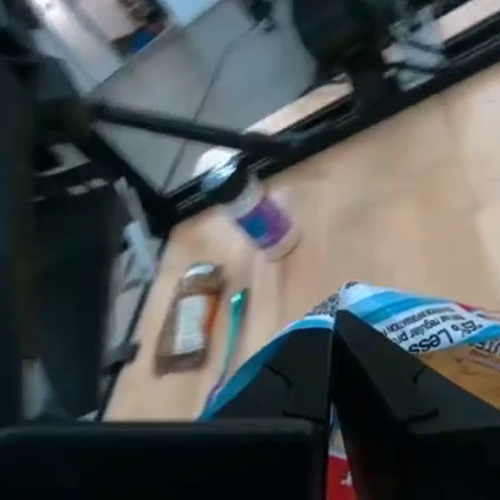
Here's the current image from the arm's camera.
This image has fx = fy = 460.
In the real world, the longest dimension of the brown packet @ (183, 340) is about 12.4 cm.
